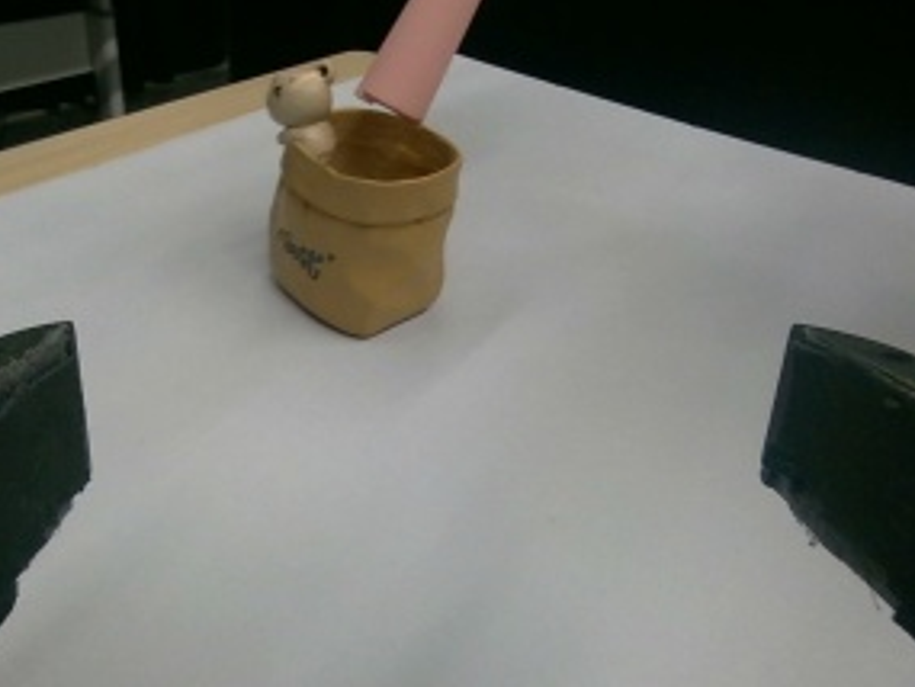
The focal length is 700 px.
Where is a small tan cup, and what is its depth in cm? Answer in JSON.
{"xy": [364, 200], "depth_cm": 27.2}
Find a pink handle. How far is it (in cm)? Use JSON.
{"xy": [402, 78], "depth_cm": 26.4}
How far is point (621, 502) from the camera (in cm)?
25.2
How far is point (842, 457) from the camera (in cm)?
7.0
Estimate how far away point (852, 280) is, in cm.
39.7
